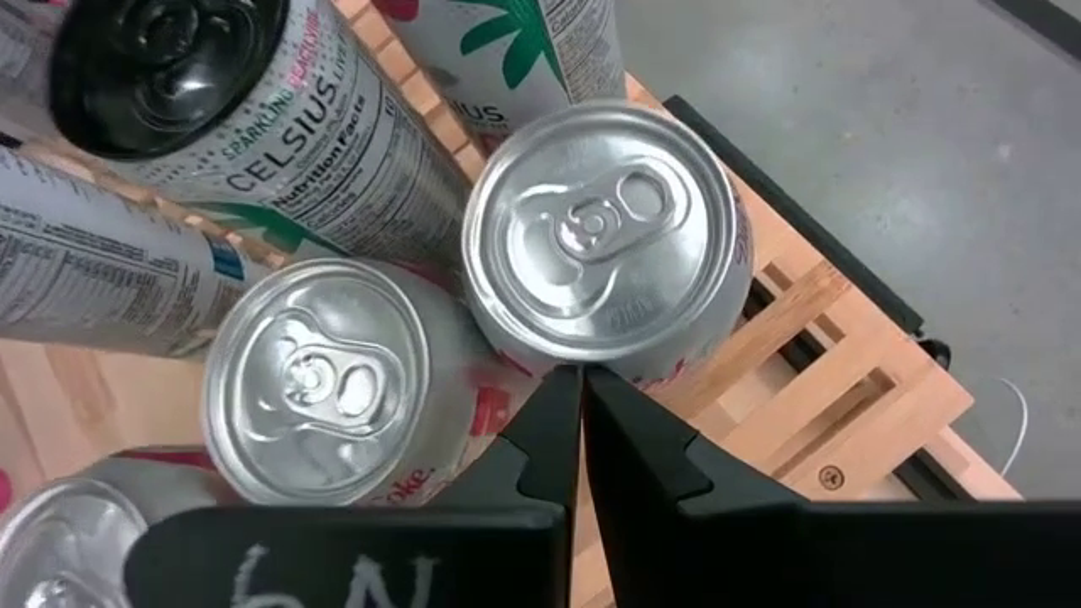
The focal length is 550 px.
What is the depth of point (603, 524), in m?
0.089
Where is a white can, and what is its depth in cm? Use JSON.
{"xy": [122, 281], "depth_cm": 17.9}
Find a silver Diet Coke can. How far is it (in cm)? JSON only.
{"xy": [362, 396], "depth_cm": 10.8}
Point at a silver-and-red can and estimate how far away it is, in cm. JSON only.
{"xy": [73, 529], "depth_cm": 12.1}
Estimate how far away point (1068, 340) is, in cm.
103.3
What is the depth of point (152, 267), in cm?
18.9
